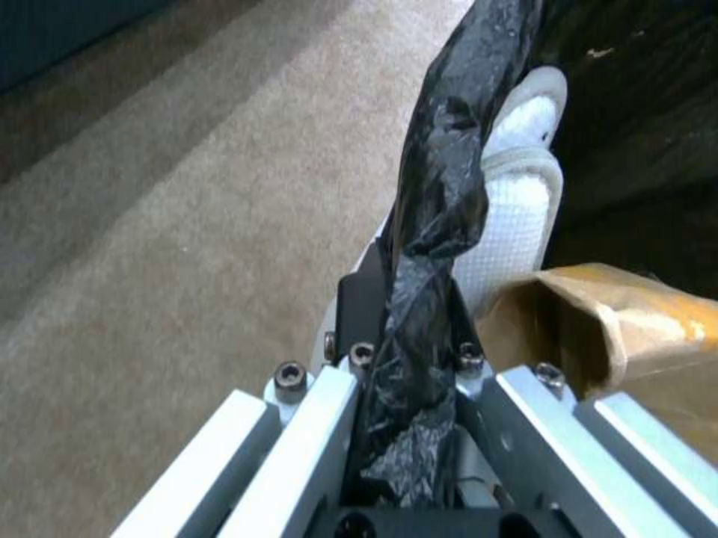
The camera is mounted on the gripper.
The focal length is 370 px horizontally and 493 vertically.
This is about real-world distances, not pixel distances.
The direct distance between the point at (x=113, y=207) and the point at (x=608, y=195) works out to 52.7 cm.
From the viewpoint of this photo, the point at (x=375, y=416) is 8.5 cm away.
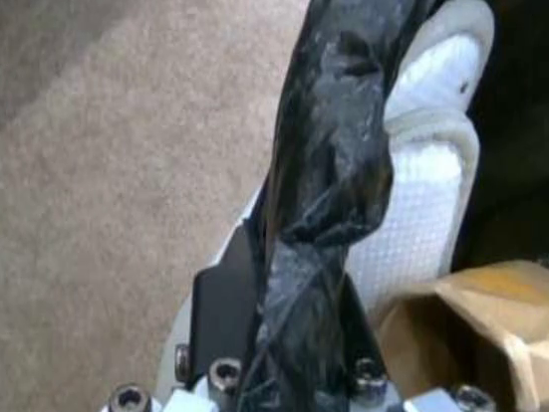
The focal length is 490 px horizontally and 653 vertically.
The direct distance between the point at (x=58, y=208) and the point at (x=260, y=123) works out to 27.6 cm.
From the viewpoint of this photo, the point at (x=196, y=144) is 60.3 cm away.
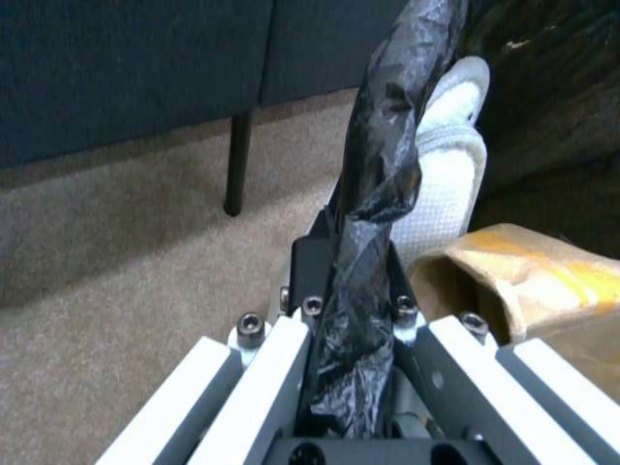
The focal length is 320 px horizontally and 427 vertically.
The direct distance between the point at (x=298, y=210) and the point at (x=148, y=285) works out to 23.5 cm.
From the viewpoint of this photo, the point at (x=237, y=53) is 26.8 cm away.
